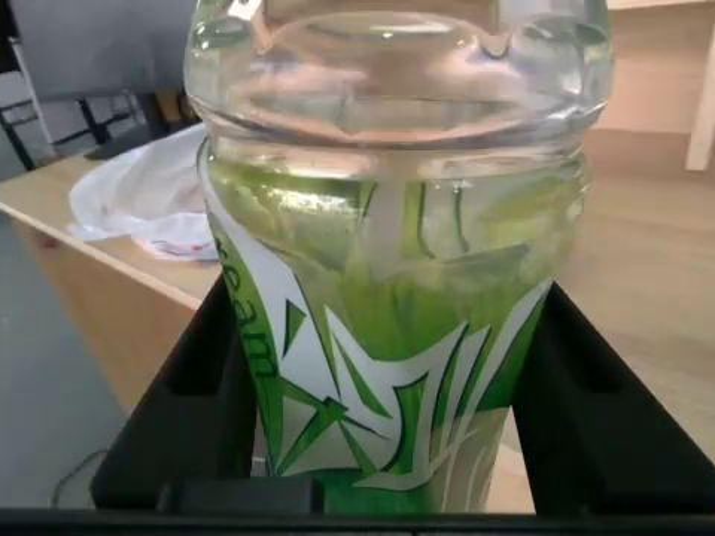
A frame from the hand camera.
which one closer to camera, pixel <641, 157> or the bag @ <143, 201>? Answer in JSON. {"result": "pixel <641, 157>"}
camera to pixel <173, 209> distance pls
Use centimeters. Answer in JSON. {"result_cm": 64.9}
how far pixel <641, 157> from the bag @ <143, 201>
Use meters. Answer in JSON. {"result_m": 0.598}
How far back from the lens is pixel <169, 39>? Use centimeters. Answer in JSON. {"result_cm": 89.3}
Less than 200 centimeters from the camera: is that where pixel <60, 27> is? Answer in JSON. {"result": true}
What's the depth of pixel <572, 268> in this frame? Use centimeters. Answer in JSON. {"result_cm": 40.5}
